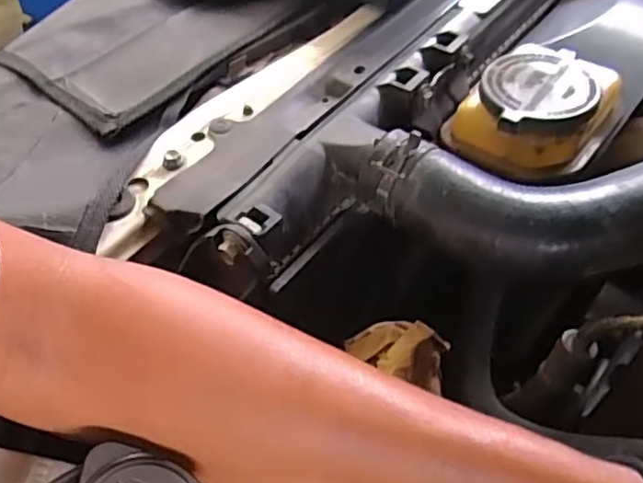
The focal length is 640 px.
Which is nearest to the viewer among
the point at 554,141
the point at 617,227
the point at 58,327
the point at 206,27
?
the point at 58,327

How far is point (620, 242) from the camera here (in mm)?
342

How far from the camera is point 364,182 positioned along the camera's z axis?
0.372 meters

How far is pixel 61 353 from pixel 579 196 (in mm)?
265

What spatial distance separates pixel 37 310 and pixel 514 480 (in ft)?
0.641

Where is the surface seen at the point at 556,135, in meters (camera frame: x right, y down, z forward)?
(0.133, -0.062, 0.384)

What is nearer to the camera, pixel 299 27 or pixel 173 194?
pixel 173 194

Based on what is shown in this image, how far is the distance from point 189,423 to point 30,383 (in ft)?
0.217

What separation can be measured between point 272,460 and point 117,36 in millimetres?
373

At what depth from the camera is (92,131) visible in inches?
16.57

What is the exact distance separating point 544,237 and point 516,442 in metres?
0.115

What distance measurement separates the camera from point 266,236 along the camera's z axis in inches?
13.60

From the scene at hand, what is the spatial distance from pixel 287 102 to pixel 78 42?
19.3 centimetres

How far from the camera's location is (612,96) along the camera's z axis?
41.8 centimetres

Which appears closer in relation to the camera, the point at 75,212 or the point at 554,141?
the point at 75,212

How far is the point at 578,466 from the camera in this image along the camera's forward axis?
0.858 feet

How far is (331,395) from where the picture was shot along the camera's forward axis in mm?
261

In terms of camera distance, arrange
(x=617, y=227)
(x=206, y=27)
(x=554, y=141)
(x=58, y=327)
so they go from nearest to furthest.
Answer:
(x=58, y=327) → (x=617, y=227) → (x=554, y=141) → (x=206, y=27)

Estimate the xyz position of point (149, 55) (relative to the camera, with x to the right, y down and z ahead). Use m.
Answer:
(-0.134, -0.143, 0.472)

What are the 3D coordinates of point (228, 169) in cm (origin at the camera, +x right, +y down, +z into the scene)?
(-5.8, -4.4, 38.1)

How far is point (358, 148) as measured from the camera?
37.7cm

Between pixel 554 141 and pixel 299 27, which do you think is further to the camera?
pixel 299 27

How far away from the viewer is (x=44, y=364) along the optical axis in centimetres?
24.5
